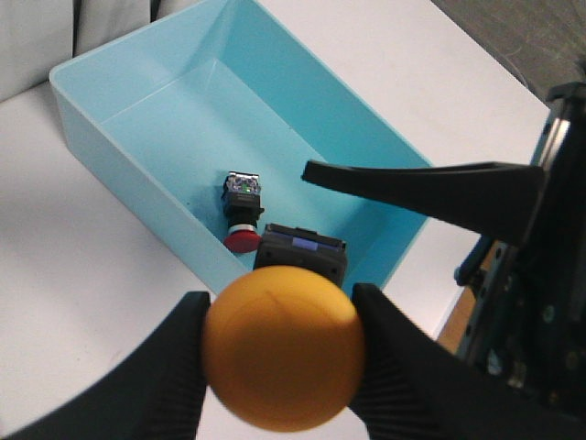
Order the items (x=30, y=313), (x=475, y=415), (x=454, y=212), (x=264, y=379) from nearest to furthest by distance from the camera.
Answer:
(x=475, y=415)
(x=264, y=379)
(x=454, y=212)
(x=30, y=313)

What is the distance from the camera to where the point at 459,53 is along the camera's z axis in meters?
0.79

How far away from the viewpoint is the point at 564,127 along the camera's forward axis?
0.464 ft

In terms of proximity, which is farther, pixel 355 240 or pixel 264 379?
pixel 355 240

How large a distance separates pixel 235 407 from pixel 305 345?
0.02 m

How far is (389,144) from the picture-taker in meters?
0.48

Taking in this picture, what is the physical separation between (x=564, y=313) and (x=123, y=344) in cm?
35.3

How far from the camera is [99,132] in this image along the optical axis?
35.9cm

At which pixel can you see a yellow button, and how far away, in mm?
(281, 360), 97 mm

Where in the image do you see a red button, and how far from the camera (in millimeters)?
(243, 220), 448 millimeters

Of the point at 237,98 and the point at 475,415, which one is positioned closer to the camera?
the point at 475,415

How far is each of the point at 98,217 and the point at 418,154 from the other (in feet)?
1.06

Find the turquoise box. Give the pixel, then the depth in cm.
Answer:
(138, 127), 47.9 cm

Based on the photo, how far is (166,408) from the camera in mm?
77

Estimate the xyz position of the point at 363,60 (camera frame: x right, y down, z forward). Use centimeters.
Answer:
(10.4, -20.6, 67.0)

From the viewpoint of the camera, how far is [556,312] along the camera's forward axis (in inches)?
5.33

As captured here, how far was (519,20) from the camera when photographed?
0.96m

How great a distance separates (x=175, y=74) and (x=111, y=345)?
0.30 meters

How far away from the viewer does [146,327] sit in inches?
15.81

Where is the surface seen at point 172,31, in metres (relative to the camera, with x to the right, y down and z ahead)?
(-0.120, -0.166, 0.448)
